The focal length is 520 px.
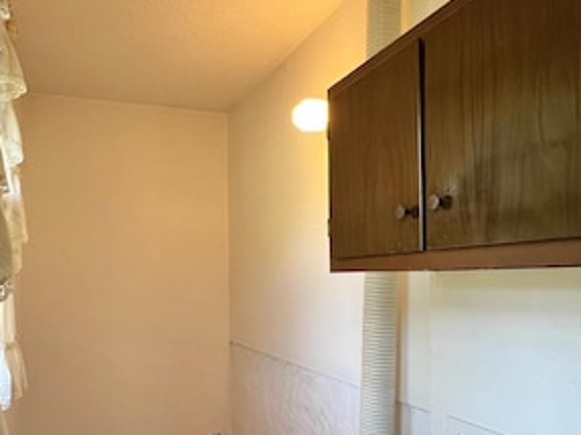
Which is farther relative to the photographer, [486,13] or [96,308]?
[96,308]

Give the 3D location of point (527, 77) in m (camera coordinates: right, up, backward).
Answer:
(0.36, 0.21, -0.88)

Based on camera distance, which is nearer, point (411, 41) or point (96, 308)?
point (411, 41)

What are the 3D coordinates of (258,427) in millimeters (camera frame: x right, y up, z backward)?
(-195, -1208, -2815)

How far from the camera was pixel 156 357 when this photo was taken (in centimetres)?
313

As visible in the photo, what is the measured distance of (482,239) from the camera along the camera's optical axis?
0.93 m

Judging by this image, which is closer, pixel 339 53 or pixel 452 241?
pixel 452 241

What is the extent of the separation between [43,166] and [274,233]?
4.74 ft

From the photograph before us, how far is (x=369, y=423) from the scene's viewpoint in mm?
1628

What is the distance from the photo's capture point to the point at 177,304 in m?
3.22

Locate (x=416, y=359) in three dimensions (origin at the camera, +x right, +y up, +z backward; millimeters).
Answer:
(387, -459, -1635)

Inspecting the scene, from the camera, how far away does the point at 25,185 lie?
2938mm

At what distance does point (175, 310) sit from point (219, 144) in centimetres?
111

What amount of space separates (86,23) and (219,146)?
1.32m

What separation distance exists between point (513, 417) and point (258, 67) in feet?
6.88

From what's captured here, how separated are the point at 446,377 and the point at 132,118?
8.30 feet

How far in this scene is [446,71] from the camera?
3.51 ft

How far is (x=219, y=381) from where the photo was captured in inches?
128

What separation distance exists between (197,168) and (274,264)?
3.36ft

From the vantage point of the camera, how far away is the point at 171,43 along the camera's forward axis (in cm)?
244

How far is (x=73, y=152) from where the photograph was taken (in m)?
3.06

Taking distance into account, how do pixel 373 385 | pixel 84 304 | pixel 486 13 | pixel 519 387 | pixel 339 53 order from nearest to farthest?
pixel 486 13 < pixel 519 387 < pixel 373 385 < pixel 339 53 < pixel 84 304

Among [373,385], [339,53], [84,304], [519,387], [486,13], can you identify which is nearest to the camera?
[486,13]
